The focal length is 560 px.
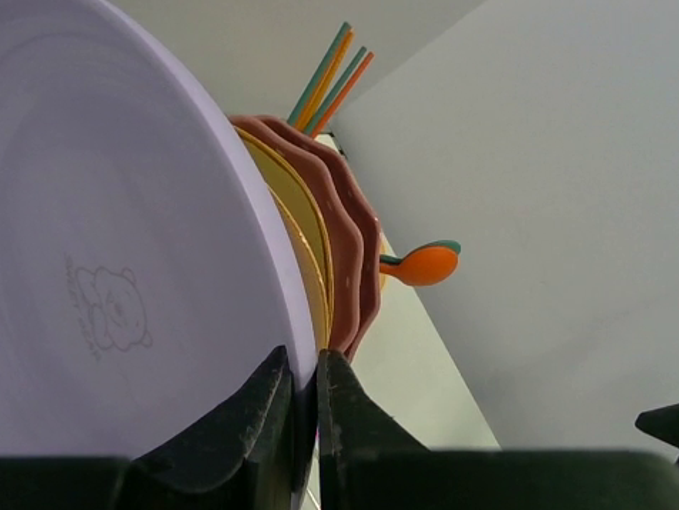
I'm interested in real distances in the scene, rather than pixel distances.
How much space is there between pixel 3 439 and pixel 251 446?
0.610ft

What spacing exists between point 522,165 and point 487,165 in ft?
0.155

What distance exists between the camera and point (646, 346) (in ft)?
2.382

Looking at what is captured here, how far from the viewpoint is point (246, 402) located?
0.100 meters

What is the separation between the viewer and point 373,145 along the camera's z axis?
0.843 meters

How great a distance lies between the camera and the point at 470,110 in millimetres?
770

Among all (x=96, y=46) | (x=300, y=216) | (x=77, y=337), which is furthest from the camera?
(x=300, y=216)

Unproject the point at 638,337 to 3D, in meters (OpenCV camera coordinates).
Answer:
(0.393, 0.109, 0.728)

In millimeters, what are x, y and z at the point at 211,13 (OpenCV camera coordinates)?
(-96, -181, 430)

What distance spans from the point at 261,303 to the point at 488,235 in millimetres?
680

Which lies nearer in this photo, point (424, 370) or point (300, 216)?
point (300, 216)

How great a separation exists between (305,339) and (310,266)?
0.121 m

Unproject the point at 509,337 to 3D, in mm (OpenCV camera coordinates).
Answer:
(248, 121, 807)

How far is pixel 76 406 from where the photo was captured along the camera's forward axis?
0.212 m

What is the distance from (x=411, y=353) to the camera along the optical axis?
0.703 metres

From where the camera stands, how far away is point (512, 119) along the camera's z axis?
0.747m

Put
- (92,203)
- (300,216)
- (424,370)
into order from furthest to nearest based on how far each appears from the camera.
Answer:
(424,370) → (300,216) → (92,203)

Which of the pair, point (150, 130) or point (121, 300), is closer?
point (150, 130)

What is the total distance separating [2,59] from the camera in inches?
6.80

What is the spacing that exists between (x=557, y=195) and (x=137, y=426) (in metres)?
0.665

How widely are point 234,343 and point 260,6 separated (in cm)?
36.9

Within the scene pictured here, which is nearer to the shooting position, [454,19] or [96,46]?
[96,46]

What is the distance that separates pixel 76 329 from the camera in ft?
0.674
